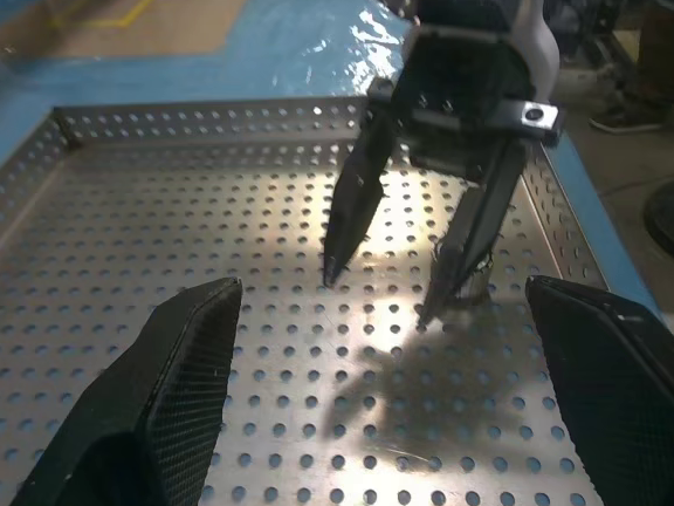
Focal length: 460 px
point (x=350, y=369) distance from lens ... 25.0 cm
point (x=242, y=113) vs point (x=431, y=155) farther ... point (x=242, y=113)
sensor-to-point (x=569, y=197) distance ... 29.9 cm
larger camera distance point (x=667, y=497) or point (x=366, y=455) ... point (x=366, y=455)
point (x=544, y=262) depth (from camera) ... 28.8 cm
